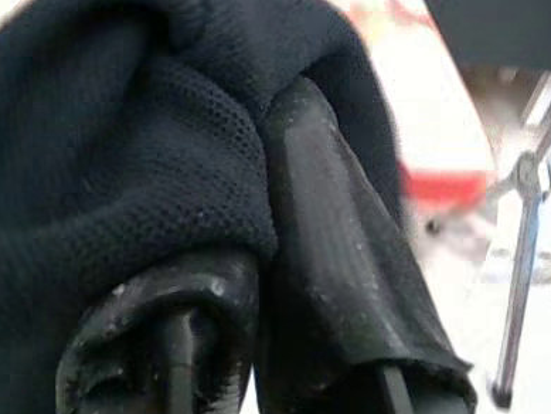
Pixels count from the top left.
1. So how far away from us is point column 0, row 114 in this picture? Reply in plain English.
Its depth is about 6.2 centimeters.
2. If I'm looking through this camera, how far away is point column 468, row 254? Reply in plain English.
128.6 centimeters.
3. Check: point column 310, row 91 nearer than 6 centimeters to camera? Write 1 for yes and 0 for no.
0
